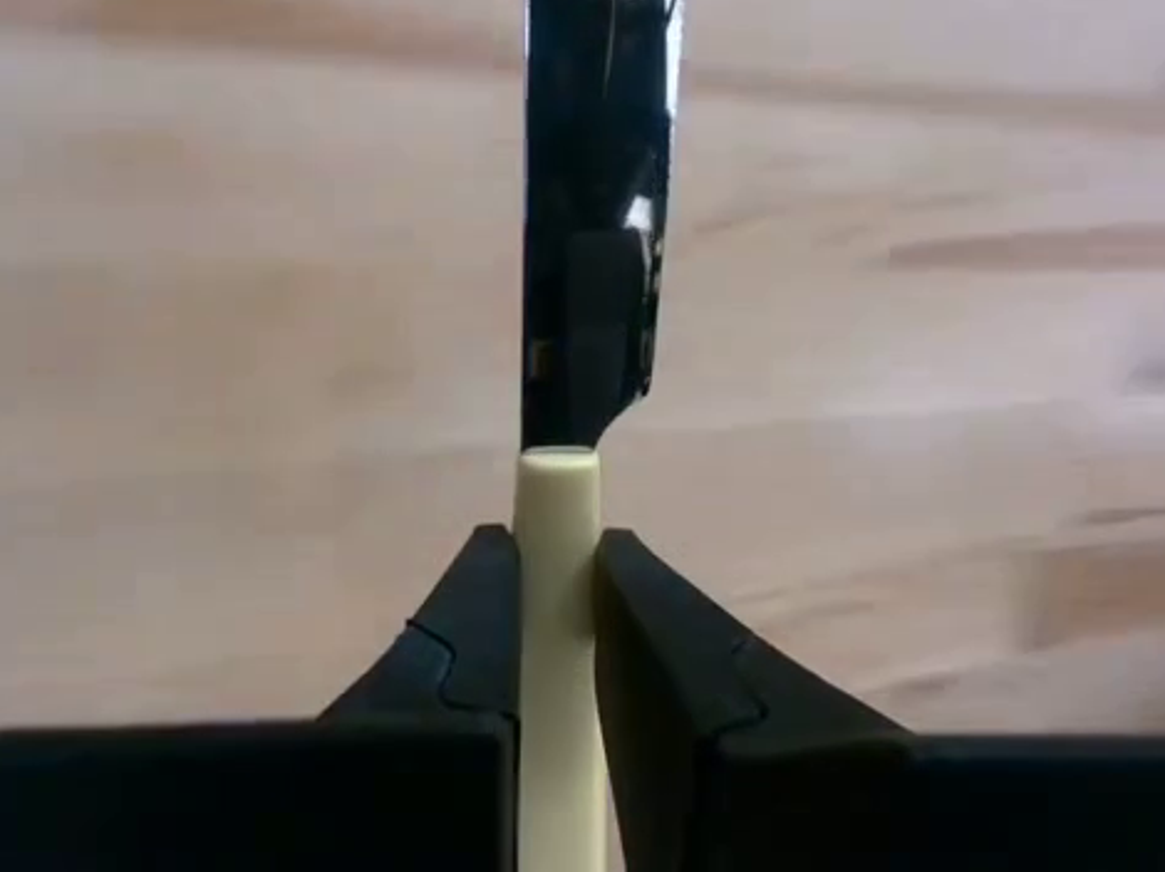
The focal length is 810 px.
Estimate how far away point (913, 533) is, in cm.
25.0
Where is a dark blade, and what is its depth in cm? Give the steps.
Pixel: (601, 21)
Opposite edges: (527, 212), (665, 215)
Apparent size = √((665 - 527)² + (215 - 212)²) = 138 px
Real size ≈ 1.6 cm
Depth = focal length · real size / apparent size = 810 · 1.6 / 138 = 9.4 cm
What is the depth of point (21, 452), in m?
0.166
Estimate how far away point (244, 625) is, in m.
0.186
